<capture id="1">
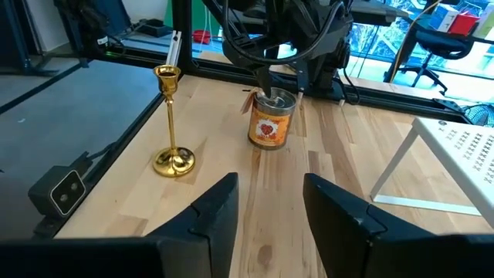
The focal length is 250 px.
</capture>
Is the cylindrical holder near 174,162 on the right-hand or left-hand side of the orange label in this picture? left
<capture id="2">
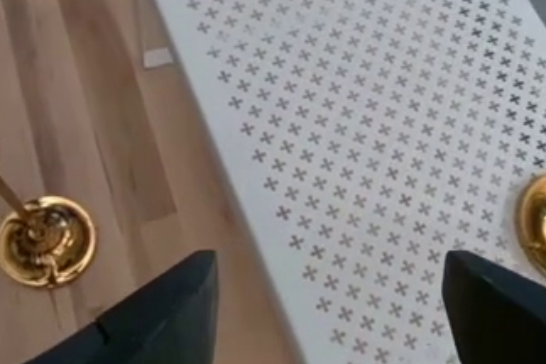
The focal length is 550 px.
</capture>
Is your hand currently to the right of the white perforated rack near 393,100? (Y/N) N
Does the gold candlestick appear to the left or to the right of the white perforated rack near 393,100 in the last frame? left
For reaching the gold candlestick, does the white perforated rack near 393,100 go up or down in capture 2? down
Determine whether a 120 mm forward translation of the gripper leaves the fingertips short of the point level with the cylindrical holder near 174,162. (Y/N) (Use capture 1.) Y
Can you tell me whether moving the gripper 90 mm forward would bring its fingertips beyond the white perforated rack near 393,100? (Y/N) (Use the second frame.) N
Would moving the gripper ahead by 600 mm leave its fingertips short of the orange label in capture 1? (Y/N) N
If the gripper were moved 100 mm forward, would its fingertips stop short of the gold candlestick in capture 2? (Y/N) Y
